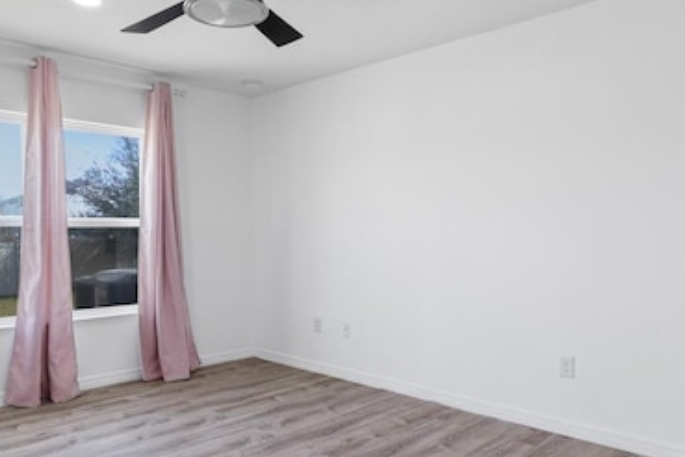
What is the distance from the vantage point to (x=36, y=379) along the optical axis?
3.84 meters

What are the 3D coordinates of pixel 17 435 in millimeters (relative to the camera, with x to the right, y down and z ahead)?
(-1984, 1262, 3281)

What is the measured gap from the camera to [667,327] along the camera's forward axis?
314 centimetres

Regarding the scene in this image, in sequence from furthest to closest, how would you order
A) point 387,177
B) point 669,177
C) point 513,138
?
point 387,177 → point 513,138 → point 669,177

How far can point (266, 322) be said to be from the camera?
5450 millimetres

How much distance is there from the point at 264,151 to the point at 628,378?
11.8ft

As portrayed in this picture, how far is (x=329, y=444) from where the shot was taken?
3.25 m

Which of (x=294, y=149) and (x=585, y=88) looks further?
(x=294, y=149)

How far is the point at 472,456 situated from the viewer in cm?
313

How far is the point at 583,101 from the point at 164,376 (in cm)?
370

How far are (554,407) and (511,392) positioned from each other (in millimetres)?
276

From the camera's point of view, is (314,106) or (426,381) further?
(314,106)

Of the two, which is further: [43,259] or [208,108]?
[208,108]

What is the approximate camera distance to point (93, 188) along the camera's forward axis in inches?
179

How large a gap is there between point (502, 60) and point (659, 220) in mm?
1407

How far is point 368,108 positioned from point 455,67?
824 millimetres

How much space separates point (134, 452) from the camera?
3.07 metres

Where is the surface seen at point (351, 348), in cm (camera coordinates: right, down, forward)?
(7, 100, 469)

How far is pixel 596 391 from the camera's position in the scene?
11.1 ft

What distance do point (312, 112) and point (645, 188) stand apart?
2772mm

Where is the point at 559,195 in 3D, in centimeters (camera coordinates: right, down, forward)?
(132, -20, 355)

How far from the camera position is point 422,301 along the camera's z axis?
4224 millimetres

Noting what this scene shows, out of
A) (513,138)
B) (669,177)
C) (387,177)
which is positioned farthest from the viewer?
(387,177)
